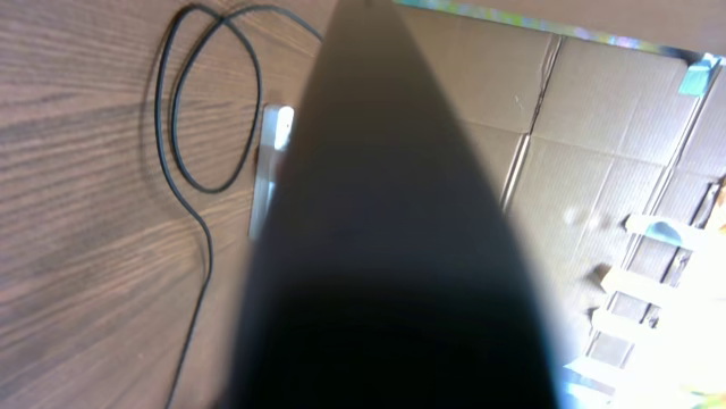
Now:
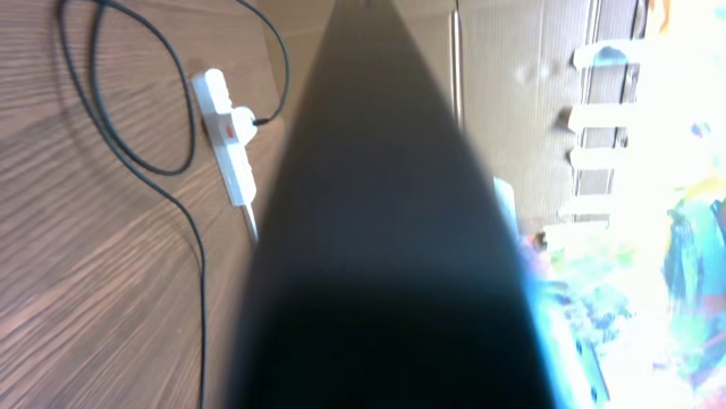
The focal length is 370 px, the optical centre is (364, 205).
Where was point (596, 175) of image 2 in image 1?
[614, 343]
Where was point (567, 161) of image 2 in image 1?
[588, 318]
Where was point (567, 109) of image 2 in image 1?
[605, 267]
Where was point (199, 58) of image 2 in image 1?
[279, 91]
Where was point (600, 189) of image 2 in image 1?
[614, 359]
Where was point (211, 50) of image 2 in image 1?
[293, 88]
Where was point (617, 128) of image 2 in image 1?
[650, 305]
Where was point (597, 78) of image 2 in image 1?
[644, 249]
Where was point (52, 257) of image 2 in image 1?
[54, 244]
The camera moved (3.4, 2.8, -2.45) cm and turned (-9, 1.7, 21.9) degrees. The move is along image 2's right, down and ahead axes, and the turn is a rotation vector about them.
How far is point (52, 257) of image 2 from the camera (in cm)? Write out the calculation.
Match in image 1: (54, 244)
Lens distortion: small
Without the rotation = (54, 244) rotated by (9, -1.7, -21.9) degrees = (71, 302)
Disparity in y = 302 - 257 = 45 px
Pixels from centre = 302 - 205 = 97 px
Depth = (focal length × move down - pixels from centre × move ahead) / disparity = (370 × 2.8 - 97 × (-2.45)) / 45 = (1036 - (-237.65)) / 45 = 1273.65 / 45 = 28.3 cm
